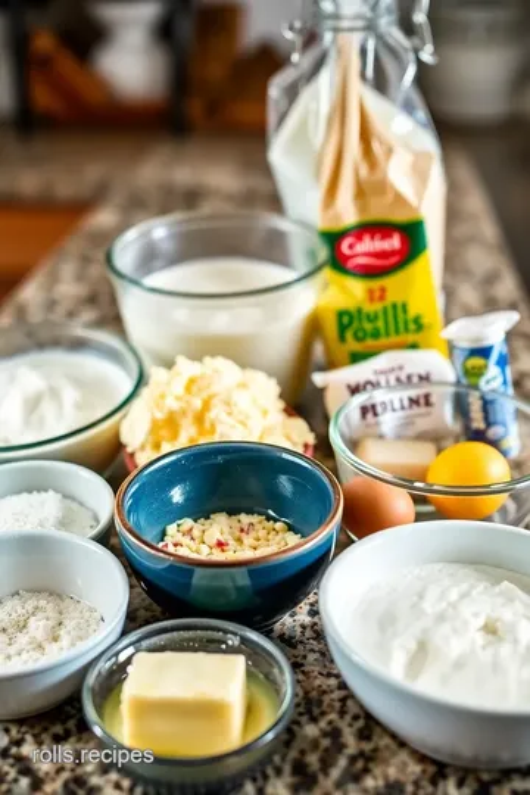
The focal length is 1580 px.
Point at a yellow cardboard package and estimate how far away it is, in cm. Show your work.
Location: (377, 225)
Endpoints: (348, 43), (386, 349)
Apparent span = √((386 − 348)² + (349 − 43)²) = 308 px
Physical span ≈ 20.5 cm
Depth = focal length × physical span / apparent span = 1580 × 20.5 / 308 = 105.2 cm
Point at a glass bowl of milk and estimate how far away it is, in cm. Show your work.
Location: (223, 290)
Endpoints: (108, 267), (314, 309)
Apparent span = √((314 − 108)² + (309 − 267)²) = 210 px
Physical span ≈ 14.3 cm
Depth = focal length × physical span / apparent span = 1580 × 14.3 / 210 = 107.6 cm
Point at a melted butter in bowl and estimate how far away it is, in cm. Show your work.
Location: (190, 702)
Endpoints: (83, 707), (293, 698)
Apparent span = √((293 − 83)² + (707 − 698)²) = 210 px
Physical span ≈ 10.2 cm
Depth = focal length × physical span / apparent span = 1580 × 10.2 / 210 = 76.7 cm
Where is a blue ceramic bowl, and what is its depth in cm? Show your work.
Location: (233, 495)
Endpoints: (118, 530), (339, 524)
Apparent span = √((339 − 118)² + (530 − 524)²) = 221 px
Physical span ≈ 12.2 cm
Depth = focal length × physical span / apparent span = 1580 × 12.2 / 221 = 87.2 cm
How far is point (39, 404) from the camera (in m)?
1.018
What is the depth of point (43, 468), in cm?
94.2
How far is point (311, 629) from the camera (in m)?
0.873
